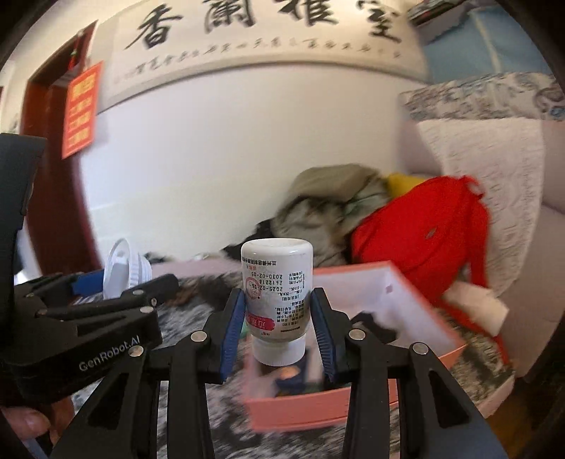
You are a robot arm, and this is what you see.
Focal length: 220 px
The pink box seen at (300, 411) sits 7.0 inches from the camera.
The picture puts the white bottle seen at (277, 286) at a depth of 4.1 inches.
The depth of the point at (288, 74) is 30.2 inches.
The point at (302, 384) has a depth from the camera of 11.9 inches.
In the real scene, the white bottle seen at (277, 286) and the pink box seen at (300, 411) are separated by 7.1 inches, point to point.
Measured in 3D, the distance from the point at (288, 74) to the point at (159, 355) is 41.3 inches.
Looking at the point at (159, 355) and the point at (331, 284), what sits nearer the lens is the point at (159, 355).
